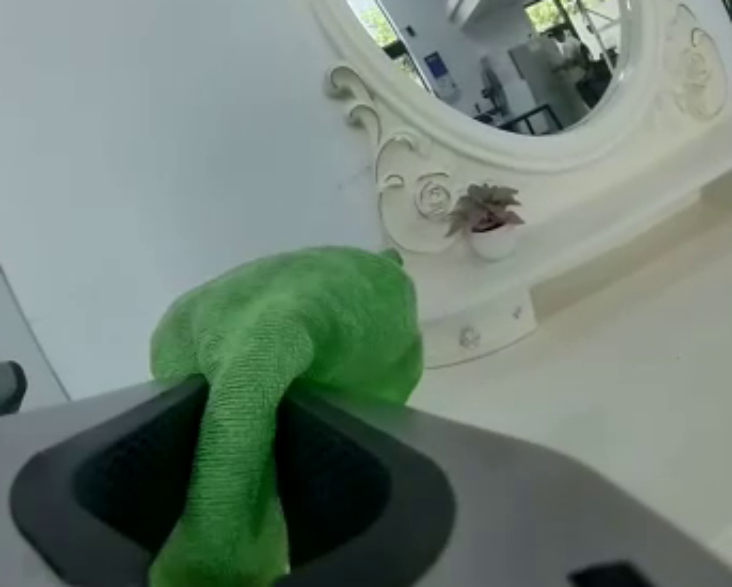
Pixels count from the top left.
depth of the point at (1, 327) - 62.5 centimetres
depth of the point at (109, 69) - 39.8 centimetres
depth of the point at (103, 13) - 34.0 centimetres
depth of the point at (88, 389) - 79.8 centimetres
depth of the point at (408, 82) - 40.0 centimetres
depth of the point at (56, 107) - 42.4 centimetres
